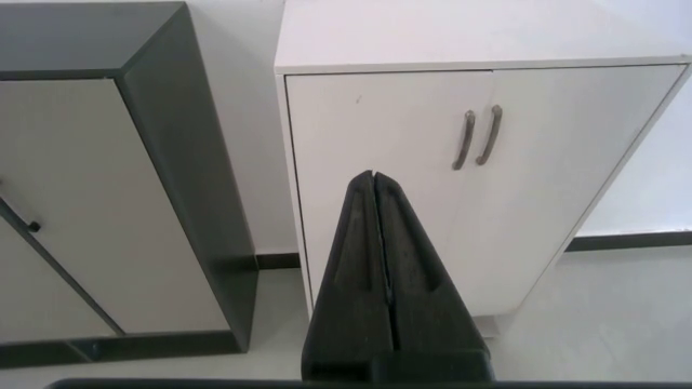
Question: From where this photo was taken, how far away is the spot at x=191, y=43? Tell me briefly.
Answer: Maybe 0.578m.

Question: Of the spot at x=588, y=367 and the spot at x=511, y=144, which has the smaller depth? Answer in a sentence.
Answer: The spot at x=511, y=144 is closer.

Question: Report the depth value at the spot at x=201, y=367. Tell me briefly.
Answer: Estimated at 0.813m.

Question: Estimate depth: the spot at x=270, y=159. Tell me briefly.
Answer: 0.768m, roughly.

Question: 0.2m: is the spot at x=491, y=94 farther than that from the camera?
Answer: yes

